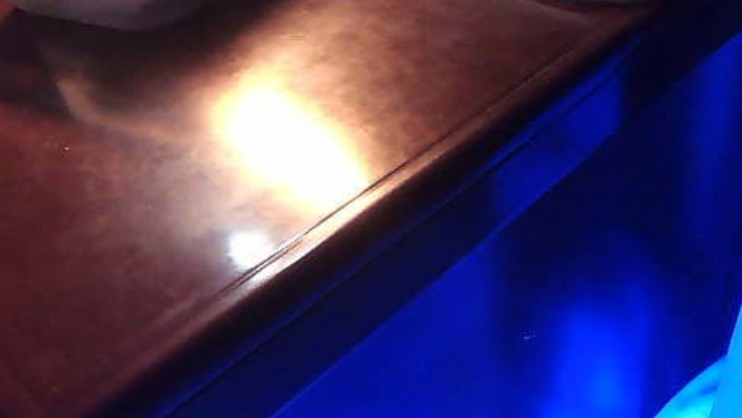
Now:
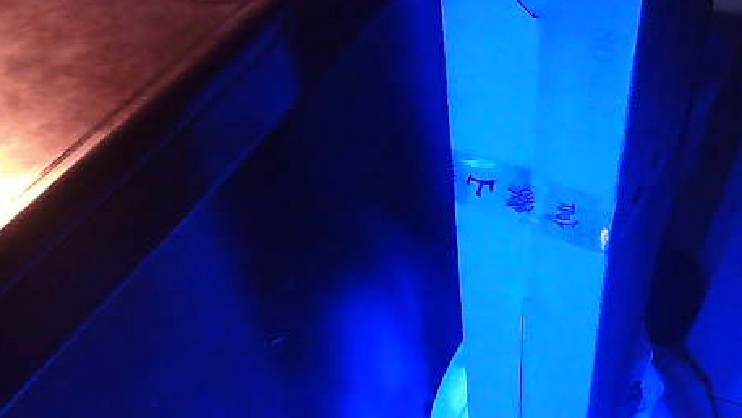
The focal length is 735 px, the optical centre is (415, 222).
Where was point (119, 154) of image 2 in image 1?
[488, 144]
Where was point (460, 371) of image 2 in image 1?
[680, 415]
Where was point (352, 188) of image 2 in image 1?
[631, 207]
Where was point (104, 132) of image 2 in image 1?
[478, 121]
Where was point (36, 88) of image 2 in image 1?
[416, 68]
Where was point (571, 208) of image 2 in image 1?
out of view
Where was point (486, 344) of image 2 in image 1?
out of view
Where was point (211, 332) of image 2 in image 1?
[481, 317]
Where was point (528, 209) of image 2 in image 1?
out of view
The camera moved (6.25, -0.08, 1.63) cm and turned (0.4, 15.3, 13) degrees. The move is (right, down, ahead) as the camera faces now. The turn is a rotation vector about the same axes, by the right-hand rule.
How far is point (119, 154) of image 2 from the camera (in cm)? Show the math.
Same point in image 1: (488, 144)
Lens distortion: small
Without the rotation = (488, 144) rotated by (-0.4, -15.3, -13) degrees = (273, 156)
Disparity in x = 273 - 119 = 154 px
Pixels from centre = 273 - 415 = -142 px
Depth = (focal length * move right - pixels from centre * move ahead) / disparity = (735 * 6.25 - (-142) * 1.63) / 154 = (4593.75 - (-231.46)) / 154 = 4825.21 / 154 = 31.3 cm
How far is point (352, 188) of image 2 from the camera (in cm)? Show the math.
Same point in image 1: (631, 207)
Lens distortion: small
Without the rotation = (631, 207) rotated by (-0.4, -15.3, -13) degrees = (423, 188)
Disparity in x = 423 - 352 = 71 px
Pixels from centre = 423 - 415 = 8 px
Depth = (focal length * move right - pixels from centre * move ahead) / disparity = (735 * 6.25 - 8 * 1.63) / 71 = (4593.75 - 13.04) / 71 = 4580.71 / 71 = 64.5 cm
